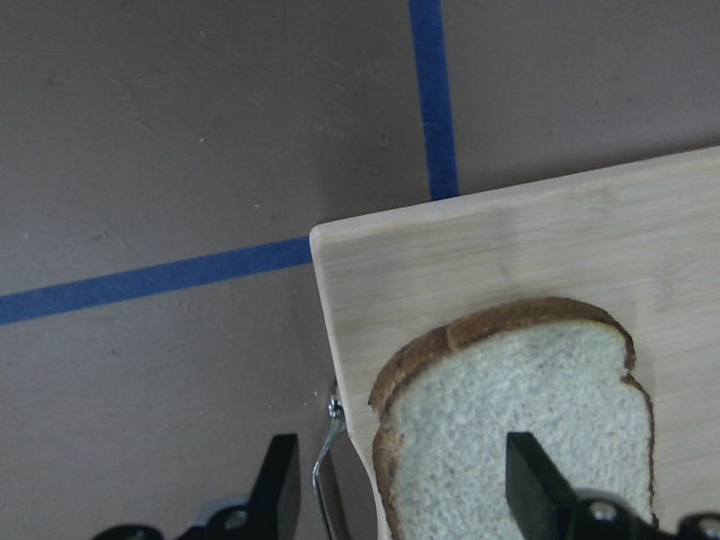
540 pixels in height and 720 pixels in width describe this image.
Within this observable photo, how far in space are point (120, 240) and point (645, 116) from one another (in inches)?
7.11

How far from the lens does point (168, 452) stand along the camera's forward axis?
199mm

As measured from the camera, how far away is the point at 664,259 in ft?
0.601

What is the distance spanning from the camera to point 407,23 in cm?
15.9

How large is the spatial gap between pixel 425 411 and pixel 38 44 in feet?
0.535

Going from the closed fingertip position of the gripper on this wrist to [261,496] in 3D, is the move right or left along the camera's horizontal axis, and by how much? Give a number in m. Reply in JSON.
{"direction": "left", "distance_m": 0.035}

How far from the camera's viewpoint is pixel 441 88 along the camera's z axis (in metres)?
0.167

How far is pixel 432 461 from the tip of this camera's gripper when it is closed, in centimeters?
3.3

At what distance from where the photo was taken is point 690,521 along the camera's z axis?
0.102 metres

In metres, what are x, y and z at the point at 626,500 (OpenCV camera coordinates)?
(0.100, 0.088, 0.198)

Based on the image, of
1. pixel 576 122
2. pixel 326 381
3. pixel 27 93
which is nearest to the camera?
pixel 27 93

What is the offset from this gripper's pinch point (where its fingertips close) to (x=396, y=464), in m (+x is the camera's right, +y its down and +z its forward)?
(0.000, 0.010, 0.023)

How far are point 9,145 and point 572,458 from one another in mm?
216

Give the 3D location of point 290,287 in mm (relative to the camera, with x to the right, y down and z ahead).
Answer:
(-25, 6, 183)

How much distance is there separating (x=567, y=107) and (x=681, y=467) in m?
0.161

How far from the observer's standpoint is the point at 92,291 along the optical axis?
174 millimetres

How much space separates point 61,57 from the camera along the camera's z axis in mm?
149

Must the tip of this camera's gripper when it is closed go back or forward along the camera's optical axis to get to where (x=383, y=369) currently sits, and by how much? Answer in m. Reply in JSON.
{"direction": "forward", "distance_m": 0.022}

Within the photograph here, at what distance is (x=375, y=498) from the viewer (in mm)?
222

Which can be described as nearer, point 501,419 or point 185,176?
point 185,176

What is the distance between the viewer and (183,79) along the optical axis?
15.6cm

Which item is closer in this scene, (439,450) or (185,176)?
(185,176)

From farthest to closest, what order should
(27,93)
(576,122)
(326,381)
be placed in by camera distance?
(326,381)
(576,122)
(27,93)

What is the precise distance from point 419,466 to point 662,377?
10.1 centimetres

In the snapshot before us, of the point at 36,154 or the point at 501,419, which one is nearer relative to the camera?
the point at 36,154

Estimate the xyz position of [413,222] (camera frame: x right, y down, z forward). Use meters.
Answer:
(0.016, -0.015, 0.167)

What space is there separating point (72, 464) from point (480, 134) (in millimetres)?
190
